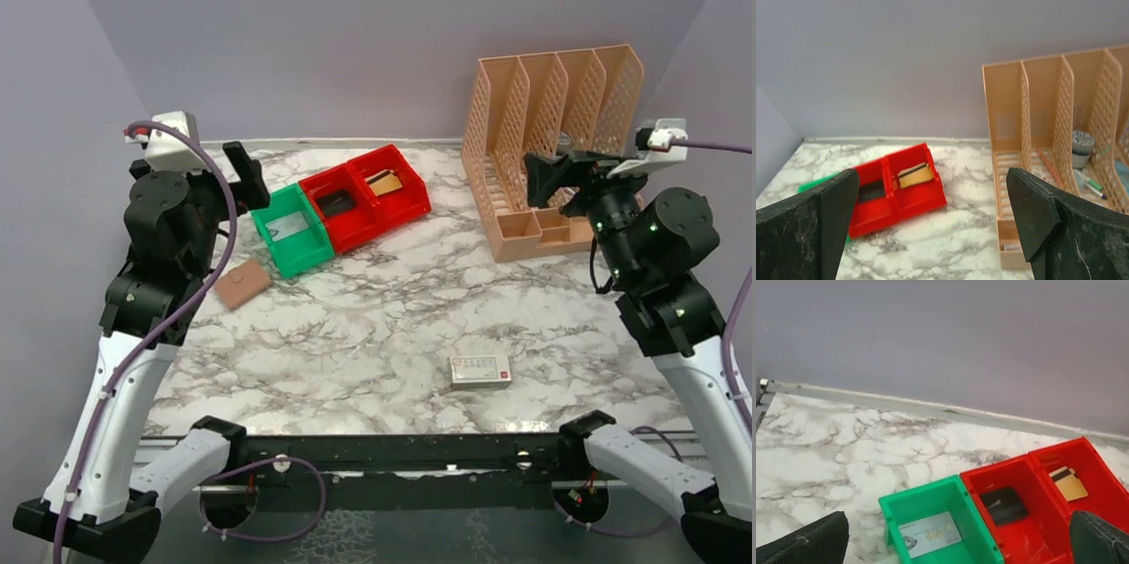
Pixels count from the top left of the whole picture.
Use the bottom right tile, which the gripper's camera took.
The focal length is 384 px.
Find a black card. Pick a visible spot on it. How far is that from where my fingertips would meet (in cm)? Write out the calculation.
Where the fingertips would meet: pixel (958, 519), depth ≈ 14.9 cm
Black card: pixel (1006, 506), depth ≈ 62.2 cm
Ahead = object depth - fingertip depth = 62.2 - 14.9 = 47.3 cm
Right of the fingertips ≈ 5.3 cm
Down from the fingertips ≈ 3.7 cm
Straight-line distance = √(ahead² + right² + down²) = √(47.3² + 5.3² + 3.7²) = 47.7 cm
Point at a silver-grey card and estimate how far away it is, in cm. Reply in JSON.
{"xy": [931, 534], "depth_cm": 57.6}
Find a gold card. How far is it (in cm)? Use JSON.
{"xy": [1070, 484], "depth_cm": 66.3}
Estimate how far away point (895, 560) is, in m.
0.544
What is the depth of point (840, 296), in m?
0.561
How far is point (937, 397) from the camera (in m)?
0.719
